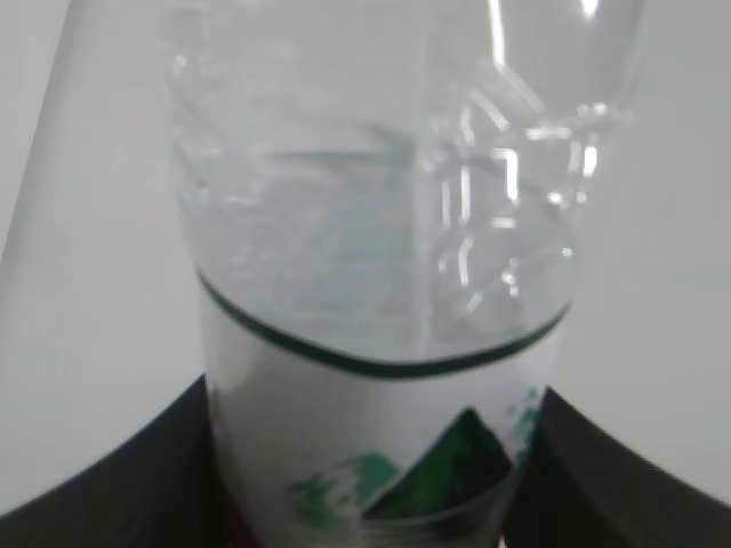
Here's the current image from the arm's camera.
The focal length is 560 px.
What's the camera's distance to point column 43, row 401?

41.8 cm

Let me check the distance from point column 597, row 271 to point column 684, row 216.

8.4 cm

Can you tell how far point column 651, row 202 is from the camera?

45.1 cm

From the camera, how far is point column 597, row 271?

43.7 cm

